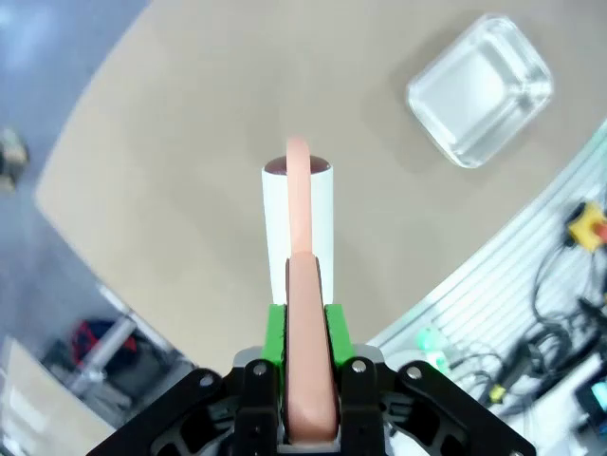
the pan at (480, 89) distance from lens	39.0 centimetres.
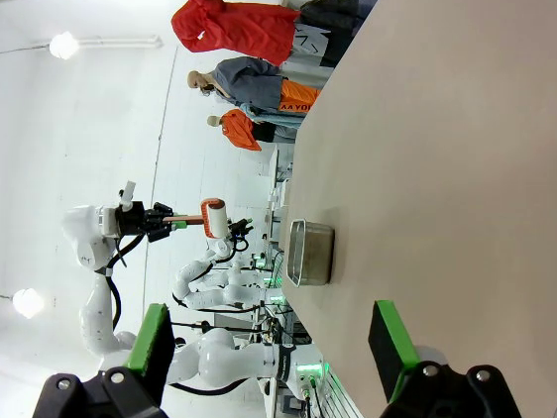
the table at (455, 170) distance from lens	27.6 centimetres.
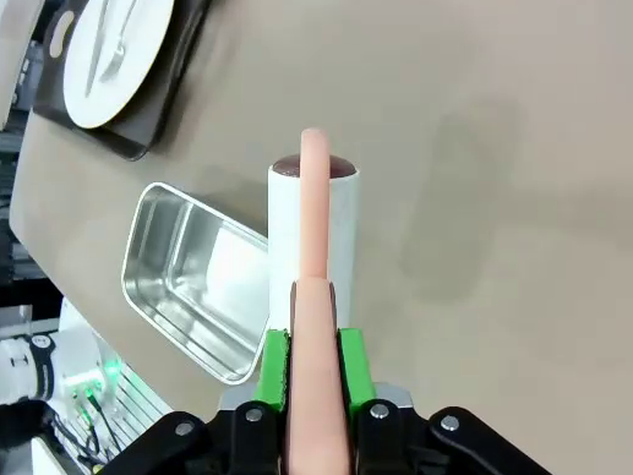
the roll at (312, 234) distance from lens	18.4 centimetres.
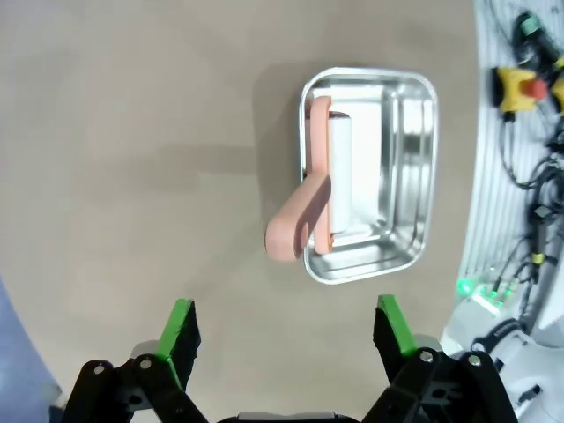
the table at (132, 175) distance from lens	26.9 centimetres.
